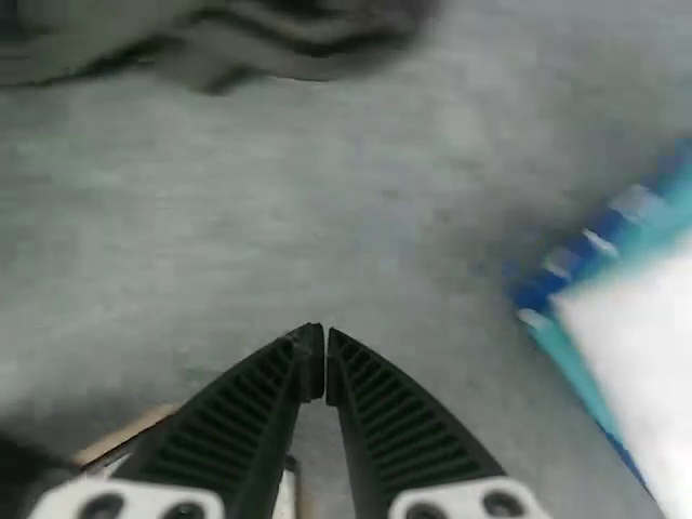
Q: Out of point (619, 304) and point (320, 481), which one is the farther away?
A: point (320, 481)
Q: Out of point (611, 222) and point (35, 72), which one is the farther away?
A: point (611, 222)
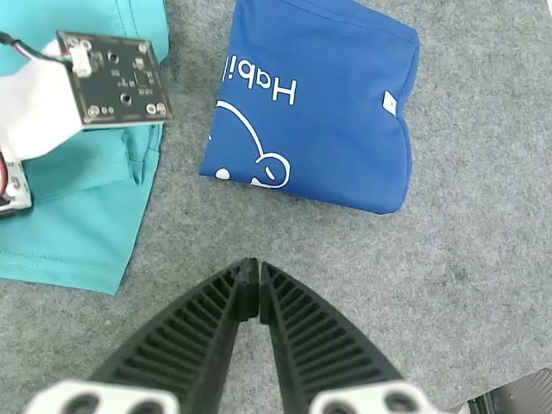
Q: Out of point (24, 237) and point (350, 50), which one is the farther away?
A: point (350, 50)
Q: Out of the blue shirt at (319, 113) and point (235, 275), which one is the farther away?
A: the blue shirt at (319, 113)
